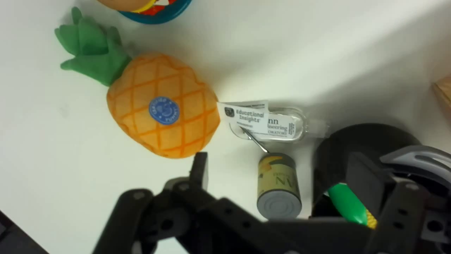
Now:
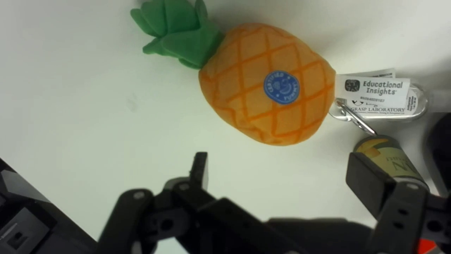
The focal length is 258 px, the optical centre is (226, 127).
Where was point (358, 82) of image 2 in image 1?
[232, 109]
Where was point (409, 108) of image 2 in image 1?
[290, 133]
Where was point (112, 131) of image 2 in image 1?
[44, 135]
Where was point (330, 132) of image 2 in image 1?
[237, 147]
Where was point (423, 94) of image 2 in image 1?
[302, 121]
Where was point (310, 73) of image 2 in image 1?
[190, 100]
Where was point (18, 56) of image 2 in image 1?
out of view
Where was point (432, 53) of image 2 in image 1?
[310, 88]
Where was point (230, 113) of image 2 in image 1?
[126, 129]
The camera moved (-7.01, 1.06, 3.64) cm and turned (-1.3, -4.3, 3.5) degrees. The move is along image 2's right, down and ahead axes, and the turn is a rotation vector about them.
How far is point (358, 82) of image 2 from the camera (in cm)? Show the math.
Same point in image 1: (232, 109)
Lens distortion: small
Corrected for the turn = (232, 109) rotated by (1.3, 4.3, -3.5) degrees = (250, 102)
Shift in x = 250 - 358 = -108 px
Pixels from centre = 250 - 226 = 24 px
Depth = (focal length · move right - pixels from centre · move ahead) / shift = (258 · (-7.01) - 24 · 3.64) / (-108) = (-1808.58 - 87.36) / (-108) = -1895.94 / (-108) = 17.6 cm
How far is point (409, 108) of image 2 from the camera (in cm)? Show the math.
Same point in image 1: (290, 133)
Lens distortion: small
Corrected for the turn = (290, 133) rotated by (1.3, 4.3, -3.5) degrees = (311, 123)
Shift in x = 311 - 409 = -98 px
Pixels from centre = 311 - 226 = 85 px
Depth = (focal length · move right - pixels from centre · move ahead) / shift = (258 · (-7.01) - 85 · 3.64) / (-98) = (-1808.58 - 309.4) / (-98) = -2117.98 / (-98) = 21.6 cm
